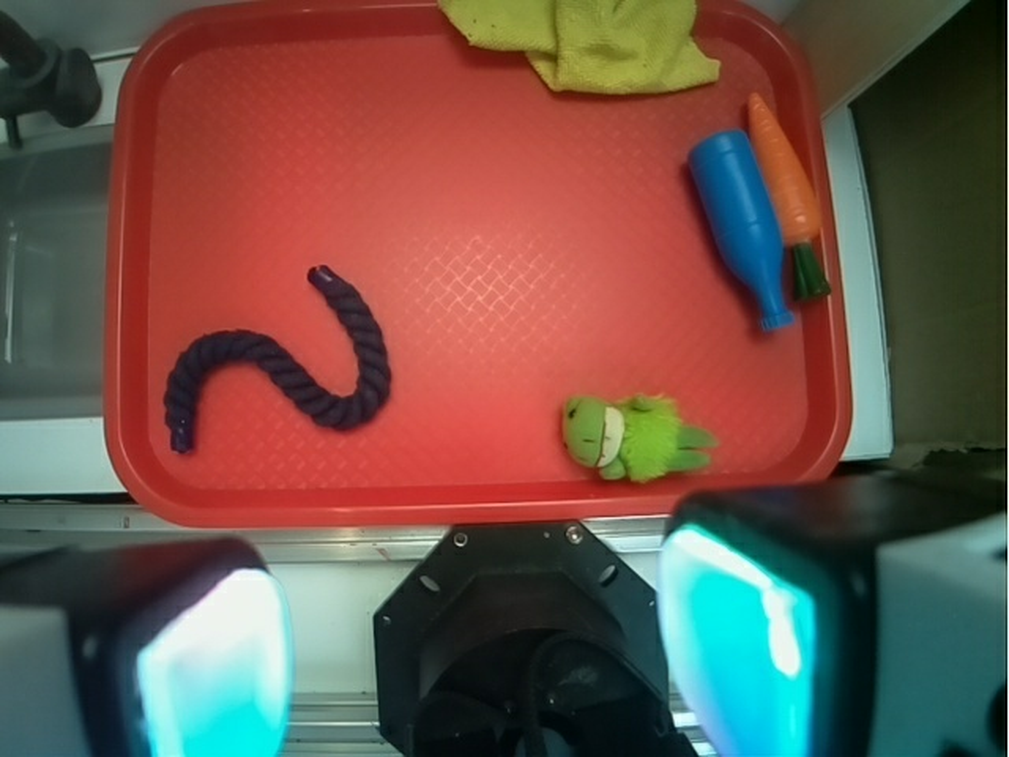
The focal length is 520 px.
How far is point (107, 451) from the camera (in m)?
0.265
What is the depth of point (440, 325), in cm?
29.0
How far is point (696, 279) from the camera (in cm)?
29.5
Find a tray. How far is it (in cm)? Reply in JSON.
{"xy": [473, 205], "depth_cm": 29.5}
